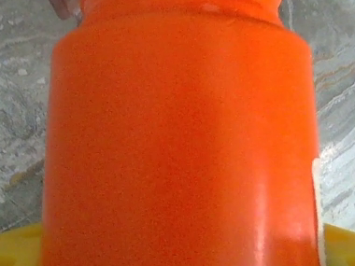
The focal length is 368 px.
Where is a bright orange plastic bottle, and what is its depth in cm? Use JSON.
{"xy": [177, 137], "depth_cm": 5.7}
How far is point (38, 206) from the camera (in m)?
0.122
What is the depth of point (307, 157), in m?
0.065
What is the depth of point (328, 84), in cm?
15.7
